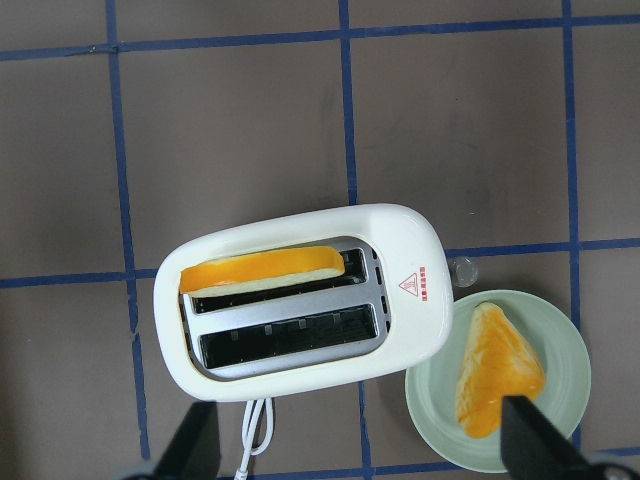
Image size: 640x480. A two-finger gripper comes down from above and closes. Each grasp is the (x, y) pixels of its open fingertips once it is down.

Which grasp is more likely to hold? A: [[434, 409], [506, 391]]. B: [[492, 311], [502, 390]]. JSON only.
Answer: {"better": "A", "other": "slips"}

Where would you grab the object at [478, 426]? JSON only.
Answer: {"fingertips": [[458, 354], [541, 358]]}

